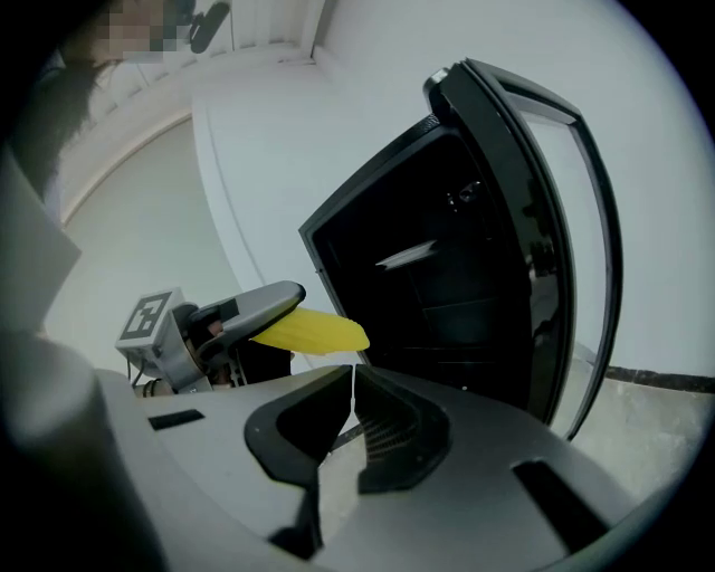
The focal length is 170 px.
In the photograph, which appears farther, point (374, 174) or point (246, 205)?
point (246, 205)

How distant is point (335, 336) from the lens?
6.17 inches

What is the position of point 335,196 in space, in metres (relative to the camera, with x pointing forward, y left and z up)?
(0.272, 0.039, 0.155)

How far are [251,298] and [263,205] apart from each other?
0.753 meters

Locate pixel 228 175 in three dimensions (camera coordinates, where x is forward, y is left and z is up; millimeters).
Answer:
(624, 639, 539)

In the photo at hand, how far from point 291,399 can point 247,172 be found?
0.989 m

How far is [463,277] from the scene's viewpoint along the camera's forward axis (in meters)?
0.454

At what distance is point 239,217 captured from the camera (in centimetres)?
65.2

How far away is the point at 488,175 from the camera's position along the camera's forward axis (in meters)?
0.124

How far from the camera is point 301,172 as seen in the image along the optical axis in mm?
691

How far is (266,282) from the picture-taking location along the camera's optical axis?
0.697 meters

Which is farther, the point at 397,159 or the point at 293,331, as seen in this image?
the point at 397,159

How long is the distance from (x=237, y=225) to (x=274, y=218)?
0.176m

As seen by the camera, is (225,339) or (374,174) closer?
(225,339)

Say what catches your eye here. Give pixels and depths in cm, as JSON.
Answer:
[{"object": "corn", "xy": [308, 331], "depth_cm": 15.0}]

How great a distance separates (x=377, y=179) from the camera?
0.710ft

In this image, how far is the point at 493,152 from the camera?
0.321ft

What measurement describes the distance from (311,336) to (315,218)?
257 millimetres
